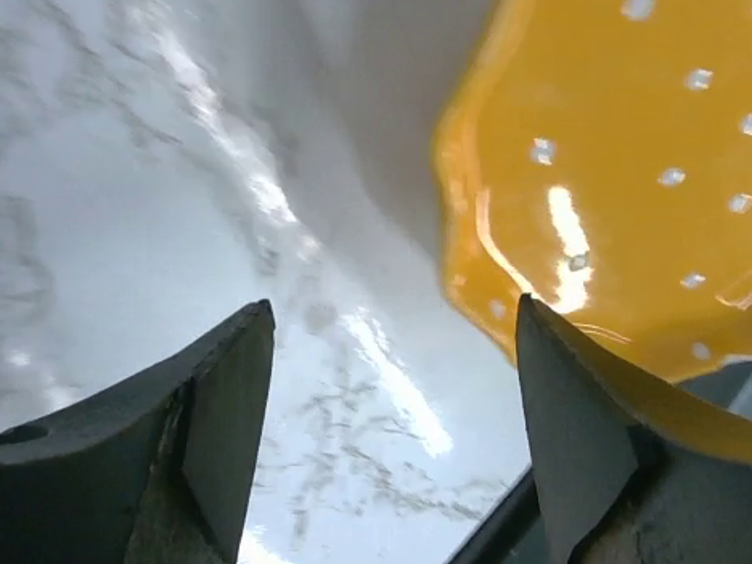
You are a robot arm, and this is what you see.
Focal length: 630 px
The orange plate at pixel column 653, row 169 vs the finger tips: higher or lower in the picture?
higher

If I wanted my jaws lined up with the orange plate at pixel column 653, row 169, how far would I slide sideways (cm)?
right: 8.2 cm

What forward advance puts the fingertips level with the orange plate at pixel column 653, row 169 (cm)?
6.2 cm

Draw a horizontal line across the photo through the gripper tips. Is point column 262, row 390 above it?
no

